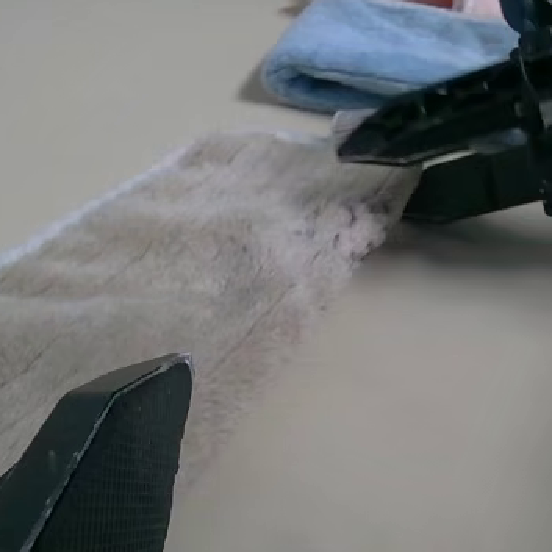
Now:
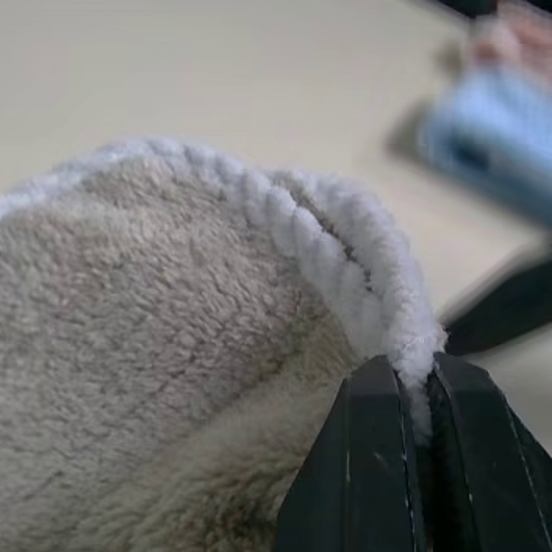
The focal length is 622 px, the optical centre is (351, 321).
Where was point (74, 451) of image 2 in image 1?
out of view
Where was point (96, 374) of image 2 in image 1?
out of view
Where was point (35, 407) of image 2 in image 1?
out of view
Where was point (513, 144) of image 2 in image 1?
[359, 56]
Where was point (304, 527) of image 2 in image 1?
on the gripper
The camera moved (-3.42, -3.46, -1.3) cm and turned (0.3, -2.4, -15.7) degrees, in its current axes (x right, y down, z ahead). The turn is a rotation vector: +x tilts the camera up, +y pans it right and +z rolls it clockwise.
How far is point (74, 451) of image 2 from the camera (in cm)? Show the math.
In image 1: out of view, so can't triangulate
Depth ~ 10.5 cm
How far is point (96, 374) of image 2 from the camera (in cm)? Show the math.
In image 1: out of view, so can't triangulate
Depth ~ 11.0 cm
